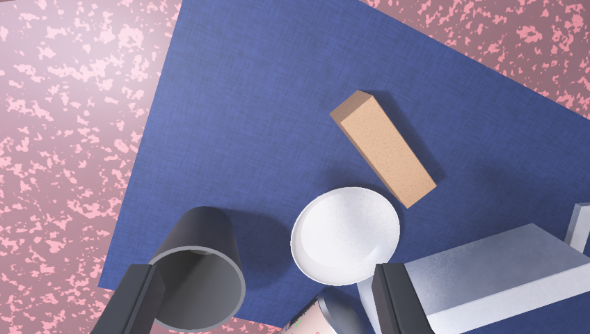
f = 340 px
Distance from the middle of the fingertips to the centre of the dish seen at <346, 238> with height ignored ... 12.9 cm
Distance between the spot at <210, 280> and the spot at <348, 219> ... 14.5 cm
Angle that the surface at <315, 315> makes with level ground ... 78 deg
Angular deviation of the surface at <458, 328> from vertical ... 90 deg
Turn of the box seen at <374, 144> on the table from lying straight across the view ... 51 deg
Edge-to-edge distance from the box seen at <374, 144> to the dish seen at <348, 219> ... 0.8 cm
